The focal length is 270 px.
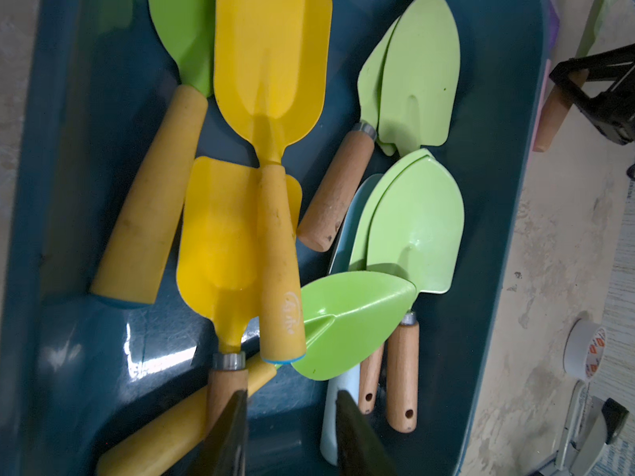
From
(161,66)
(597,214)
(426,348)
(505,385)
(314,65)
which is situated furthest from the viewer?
(597,214)

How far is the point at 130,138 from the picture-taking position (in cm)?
12.5

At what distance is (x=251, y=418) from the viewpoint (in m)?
0.193

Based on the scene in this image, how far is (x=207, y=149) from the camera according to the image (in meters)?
0.147

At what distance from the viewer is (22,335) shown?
72mm

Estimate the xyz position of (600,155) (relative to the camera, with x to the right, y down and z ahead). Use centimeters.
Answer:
(41.4, -11.4, 42.5)

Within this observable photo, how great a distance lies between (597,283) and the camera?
51.5cm

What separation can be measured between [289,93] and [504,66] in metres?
0.160

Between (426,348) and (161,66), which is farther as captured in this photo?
(426,348)

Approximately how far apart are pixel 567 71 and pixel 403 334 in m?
0.313

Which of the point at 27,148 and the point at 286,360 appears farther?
the point at 286,360

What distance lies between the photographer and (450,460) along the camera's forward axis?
19.9cm

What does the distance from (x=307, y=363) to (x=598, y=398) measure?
0.597 meters

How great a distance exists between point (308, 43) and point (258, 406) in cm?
22.9

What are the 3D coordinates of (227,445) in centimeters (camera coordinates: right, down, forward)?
(-2.3, 4.8, 6.6)

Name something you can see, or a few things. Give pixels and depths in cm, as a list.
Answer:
- yellow shovel (214, 247): 14.8 cm

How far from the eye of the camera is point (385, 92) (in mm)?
183

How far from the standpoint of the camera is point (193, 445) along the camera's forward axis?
5.78 inches
